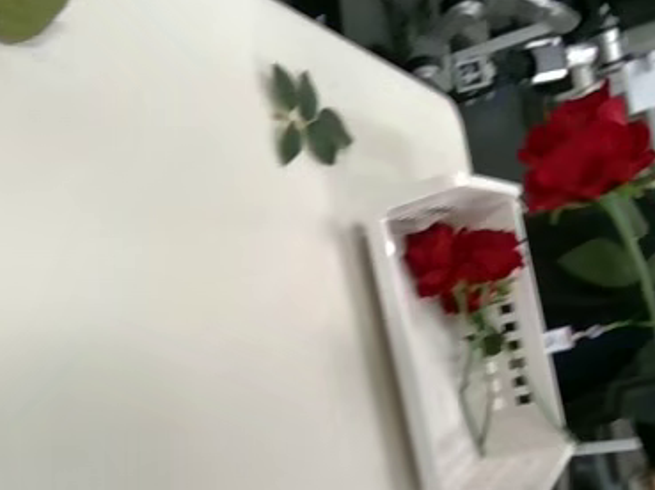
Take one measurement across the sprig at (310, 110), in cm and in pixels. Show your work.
Actual span ≈ 8.9 cm
Endpoints: (307, 73), (316, 160)
Span in the image = √((316 − 307)² + (160 − 73)²) = 87 px
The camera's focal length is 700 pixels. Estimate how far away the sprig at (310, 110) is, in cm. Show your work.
Distance from the camera = focal length × actual span / span in the image = 700 × 8.9 / 87 = 71.6 cm
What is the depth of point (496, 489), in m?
0.797
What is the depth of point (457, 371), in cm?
91.3
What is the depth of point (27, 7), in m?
0.395
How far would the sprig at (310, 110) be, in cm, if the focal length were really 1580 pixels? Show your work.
Distance from the camera = focal length × actual span / span in the image = 1580 × 8.9 / 87 = 161.6 cm
